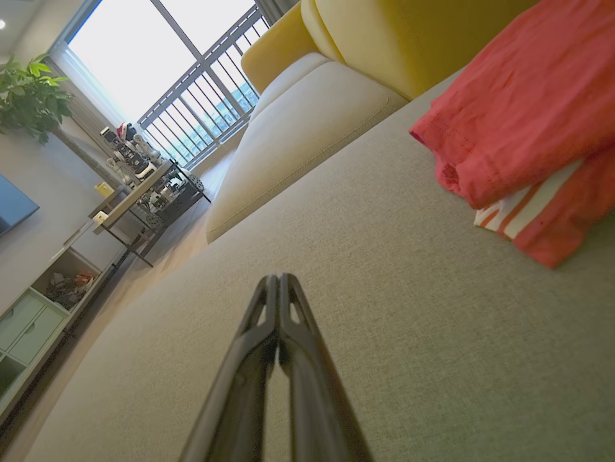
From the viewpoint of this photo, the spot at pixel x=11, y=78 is 2.792 meters away.
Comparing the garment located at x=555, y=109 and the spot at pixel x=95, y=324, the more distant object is the spot at pixel x=95, y=324.
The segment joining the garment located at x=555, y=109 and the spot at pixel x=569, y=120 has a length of 0.015 meters.
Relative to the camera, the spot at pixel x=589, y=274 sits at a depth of 0.162 meters.
